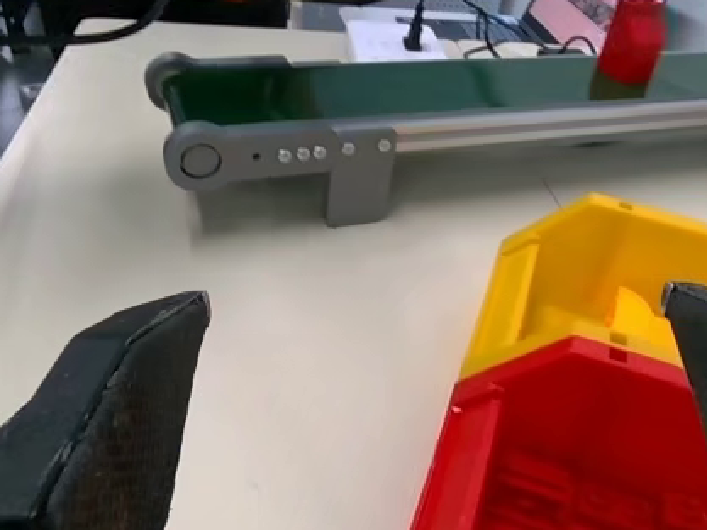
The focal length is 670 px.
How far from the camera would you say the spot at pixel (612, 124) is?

47.0 cm.

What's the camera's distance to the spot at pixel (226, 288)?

36.8 cm.

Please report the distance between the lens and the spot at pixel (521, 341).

26.8 cm.

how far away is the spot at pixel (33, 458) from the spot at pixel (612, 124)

47.6 cm.

